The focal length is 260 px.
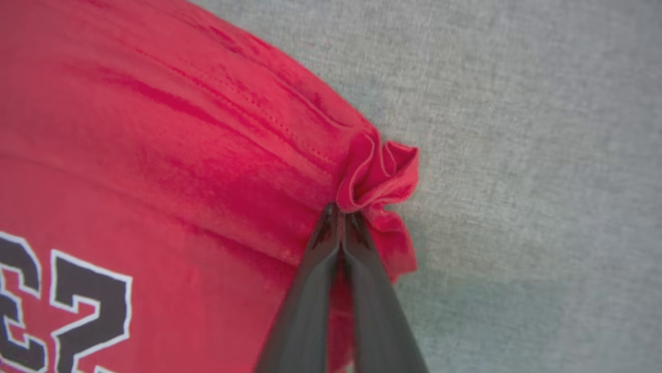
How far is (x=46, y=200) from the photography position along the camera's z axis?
0.352 ft
